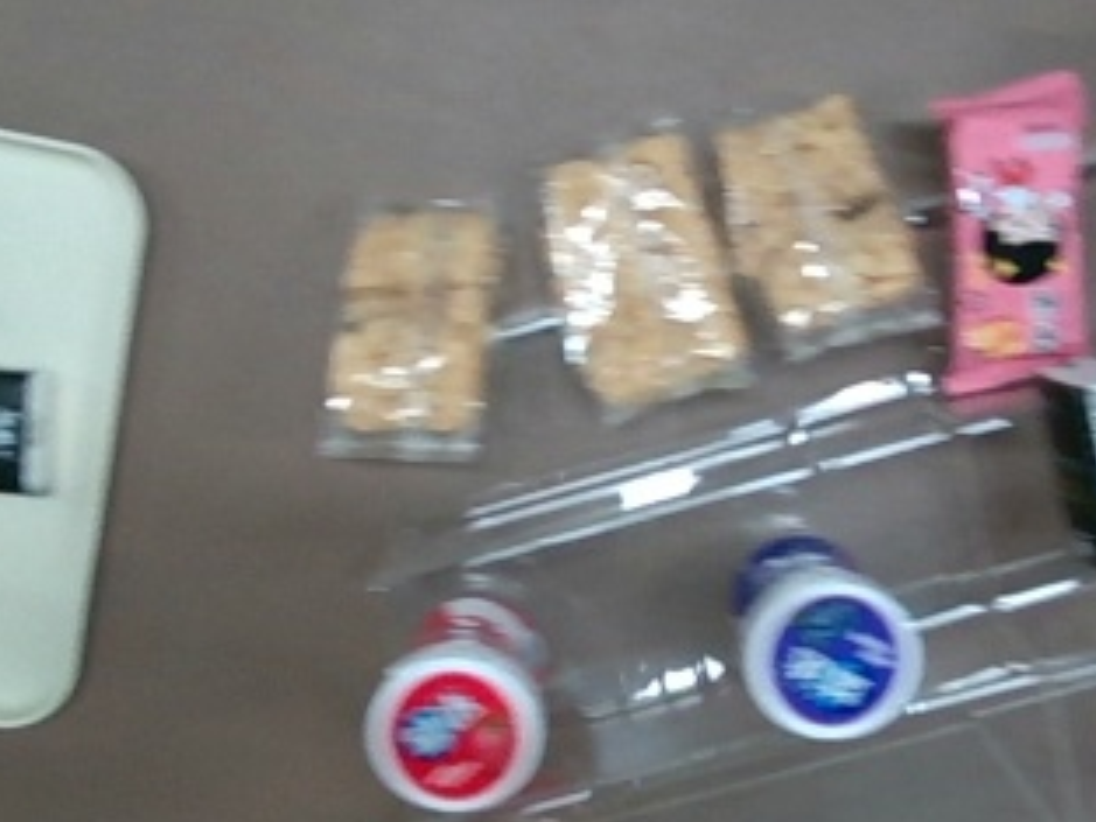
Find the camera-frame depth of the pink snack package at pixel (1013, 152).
20.6 in

